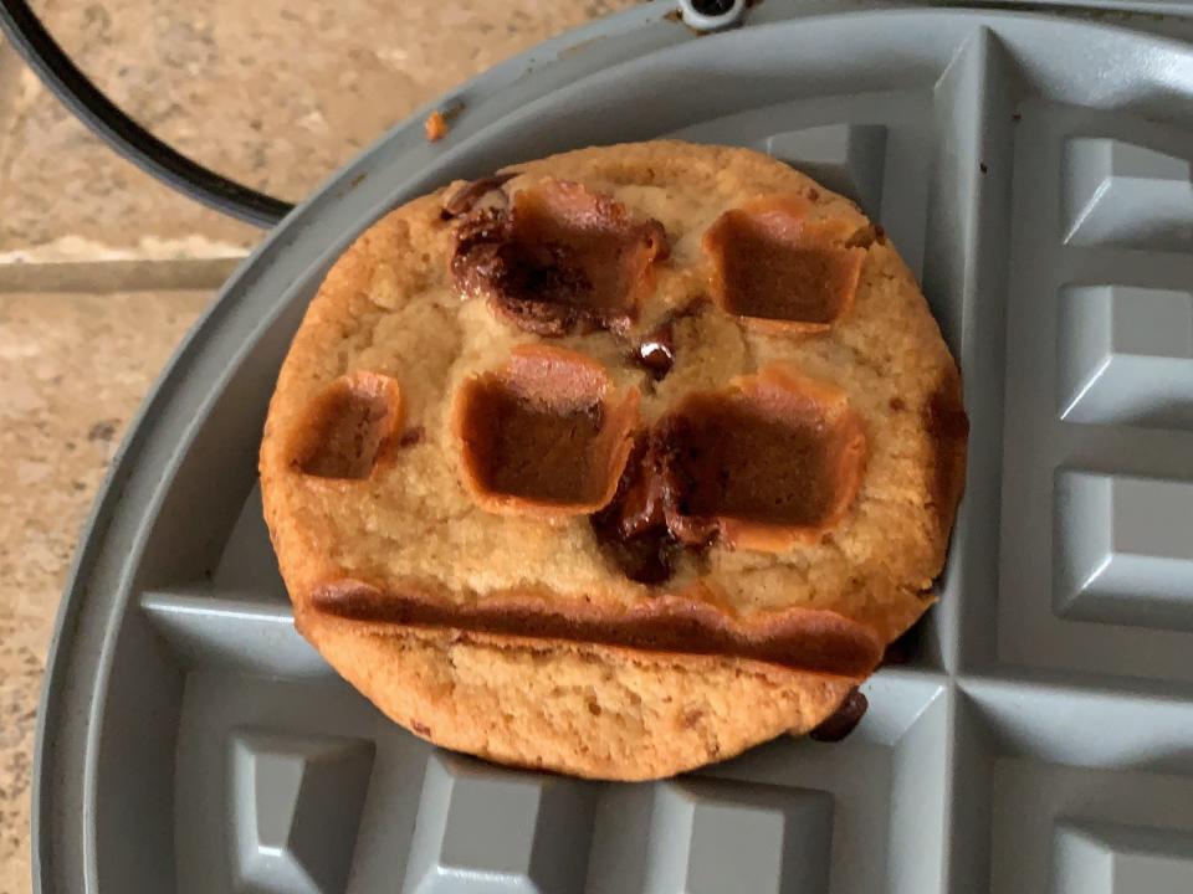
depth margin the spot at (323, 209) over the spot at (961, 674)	3 cm
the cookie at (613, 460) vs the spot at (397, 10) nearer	the cookie at (613, 460)
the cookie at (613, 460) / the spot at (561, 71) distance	6 cm
